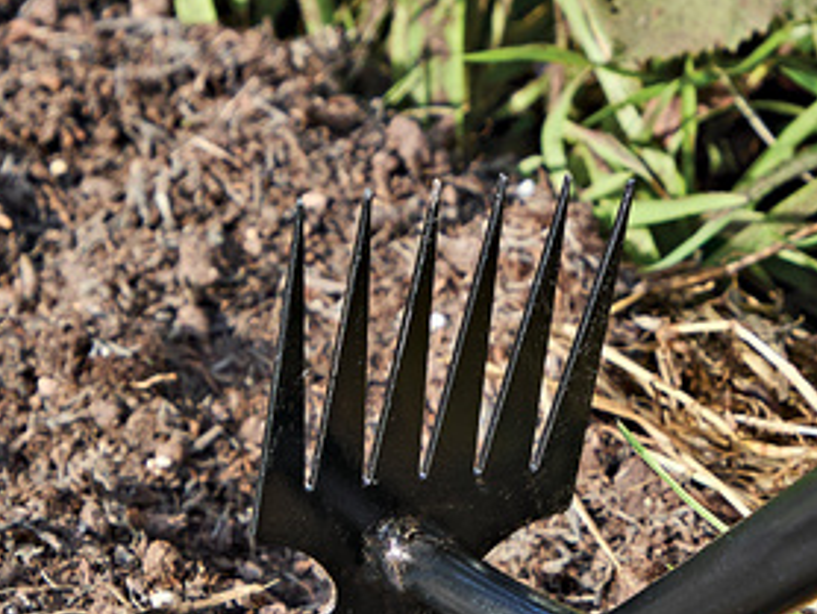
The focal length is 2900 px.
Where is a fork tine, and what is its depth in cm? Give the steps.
Position in the image: (283, 415)
Endpoints: (274, 544), (301, 207)
Size in pixels = √((301 - 274)² + (544 - 207)²) = 338 px
Real size ≈ 7.9 cm
Depth = focal length · real size / size in pixels = 2900 · 7.9 / 338 = 67.8 cm
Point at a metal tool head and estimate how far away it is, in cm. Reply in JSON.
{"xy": [418, 492], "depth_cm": 69.9}
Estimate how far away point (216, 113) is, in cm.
93.3
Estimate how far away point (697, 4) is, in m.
0.859
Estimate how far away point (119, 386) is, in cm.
81.9
